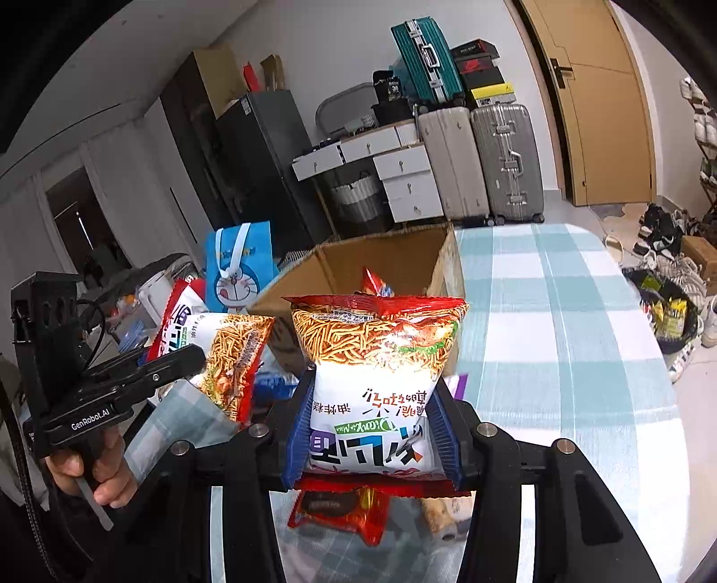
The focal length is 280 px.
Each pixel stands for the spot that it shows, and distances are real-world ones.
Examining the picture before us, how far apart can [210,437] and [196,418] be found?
66 mm

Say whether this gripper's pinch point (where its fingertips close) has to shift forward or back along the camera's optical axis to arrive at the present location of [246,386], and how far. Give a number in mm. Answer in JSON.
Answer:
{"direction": "forward", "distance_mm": 68}

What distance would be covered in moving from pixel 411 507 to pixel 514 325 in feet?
0.797

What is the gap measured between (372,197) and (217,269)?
1.642 m

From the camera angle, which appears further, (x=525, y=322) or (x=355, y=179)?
(x=355, y=179)

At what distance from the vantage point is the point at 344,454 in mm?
93

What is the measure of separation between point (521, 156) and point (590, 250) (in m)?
1.435

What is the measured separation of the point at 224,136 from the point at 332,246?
103.07 inches

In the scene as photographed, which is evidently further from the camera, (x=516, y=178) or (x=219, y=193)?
(x=219, y=193)

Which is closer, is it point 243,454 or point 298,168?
point 243,454

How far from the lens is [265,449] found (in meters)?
0.069

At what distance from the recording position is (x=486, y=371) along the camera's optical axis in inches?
10.86

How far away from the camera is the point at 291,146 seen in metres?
2.184

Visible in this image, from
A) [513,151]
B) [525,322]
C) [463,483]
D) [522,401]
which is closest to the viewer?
[463,483]

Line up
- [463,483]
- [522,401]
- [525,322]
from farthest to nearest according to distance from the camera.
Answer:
[525,322] → [522,401] → [463,483]

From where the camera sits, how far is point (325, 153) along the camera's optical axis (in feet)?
6.105

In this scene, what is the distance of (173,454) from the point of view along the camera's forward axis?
0.188 feet

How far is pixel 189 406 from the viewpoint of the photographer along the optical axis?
0.381 meters

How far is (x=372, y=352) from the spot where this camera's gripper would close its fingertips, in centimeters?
3.1

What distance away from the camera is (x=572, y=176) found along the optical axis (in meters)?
1.552

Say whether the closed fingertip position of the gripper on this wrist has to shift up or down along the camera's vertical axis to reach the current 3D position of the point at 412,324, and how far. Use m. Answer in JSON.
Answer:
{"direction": "up", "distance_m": 0.031}

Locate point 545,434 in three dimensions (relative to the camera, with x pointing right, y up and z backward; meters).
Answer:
(0.156, -0.111, -0.193)

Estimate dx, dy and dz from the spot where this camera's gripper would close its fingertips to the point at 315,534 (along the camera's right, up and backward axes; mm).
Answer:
(-51, -162, -52)

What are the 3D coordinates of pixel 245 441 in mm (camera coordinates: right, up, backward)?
(-37, -38, -68)

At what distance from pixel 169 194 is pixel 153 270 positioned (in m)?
1.949

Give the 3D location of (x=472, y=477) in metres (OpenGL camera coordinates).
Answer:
(0.027, -0.045, -0.061)

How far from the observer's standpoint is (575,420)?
0.188 metres
